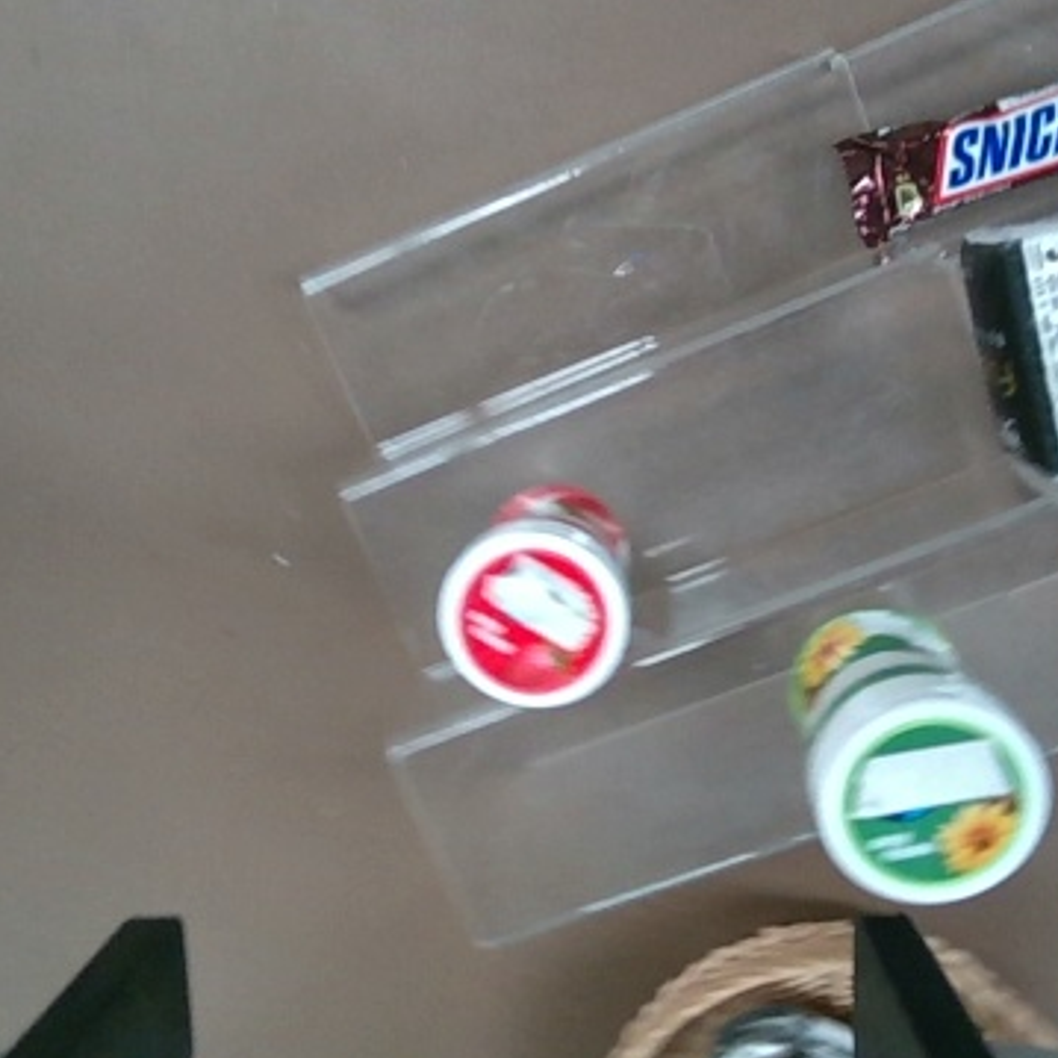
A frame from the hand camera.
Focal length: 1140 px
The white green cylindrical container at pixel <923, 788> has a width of 5.3 cm.
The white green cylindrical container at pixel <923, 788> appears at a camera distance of 27.3 cm.
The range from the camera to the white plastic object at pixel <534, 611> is 33.3 cm.
